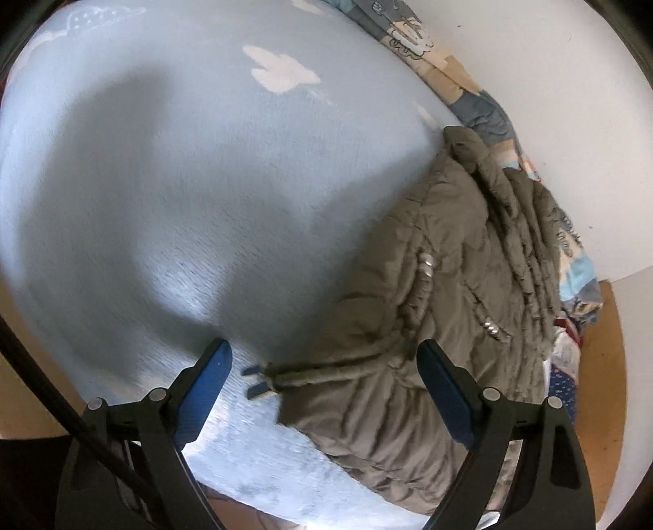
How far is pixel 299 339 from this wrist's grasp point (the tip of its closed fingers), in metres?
0.02

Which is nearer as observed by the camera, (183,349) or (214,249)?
(183,349)

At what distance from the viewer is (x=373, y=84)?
300mm

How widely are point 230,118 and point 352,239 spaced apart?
13.0 centimetres

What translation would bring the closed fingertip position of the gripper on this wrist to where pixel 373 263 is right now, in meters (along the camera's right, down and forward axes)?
(0.027, -0.040, 0.008)

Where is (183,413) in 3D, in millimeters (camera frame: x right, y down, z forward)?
(-45, 45, 61)

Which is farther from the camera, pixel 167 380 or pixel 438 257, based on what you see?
pixel 438 257

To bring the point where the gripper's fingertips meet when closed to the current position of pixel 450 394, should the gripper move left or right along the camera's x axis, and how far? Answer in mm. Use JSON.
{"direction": "right", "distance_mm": 44}

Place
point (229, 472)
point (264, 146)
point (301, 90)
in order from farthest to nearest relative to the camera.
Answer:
point (301, 90)
point (264, 146)
point (229, 472)

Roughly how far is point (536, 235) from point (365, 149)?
0.31 meters

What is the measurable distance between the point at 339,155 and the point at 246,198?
9.9cm

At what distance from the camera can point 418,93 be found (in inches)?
16.55

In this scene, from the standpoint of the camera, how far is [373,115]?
0.848ft

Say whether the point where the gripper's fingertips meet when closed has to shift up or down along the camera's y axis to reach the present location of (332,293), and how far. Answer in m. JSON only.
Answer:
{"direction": "up", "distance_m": 0.022}

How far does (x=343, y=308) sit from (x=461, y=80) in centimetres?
74.6

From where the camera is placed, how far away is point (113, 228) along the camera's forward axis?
0.314 feet

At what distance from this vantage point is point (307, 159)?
178 mm

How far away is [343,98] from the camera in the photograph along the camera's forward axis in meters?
0.24

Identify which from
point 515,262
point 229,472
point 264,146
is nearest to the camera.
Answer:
point 229,472

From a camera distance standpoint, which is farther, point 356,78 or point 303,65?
point 356,78

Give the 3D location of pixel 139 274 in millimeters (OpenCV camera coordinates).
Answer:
(-93, 1, 101)

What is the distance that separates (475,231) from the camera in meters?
0.22

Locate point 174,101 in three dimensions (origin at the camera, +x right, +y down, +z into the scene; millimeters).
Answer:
(-109, -125, 126)

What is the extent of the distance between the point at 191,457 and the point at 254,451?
1.40 inches

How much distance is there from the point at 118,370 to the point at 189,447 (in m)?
0.05

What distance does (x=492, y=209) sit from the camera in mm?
290

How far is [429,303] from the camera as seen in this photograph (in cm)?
14.0
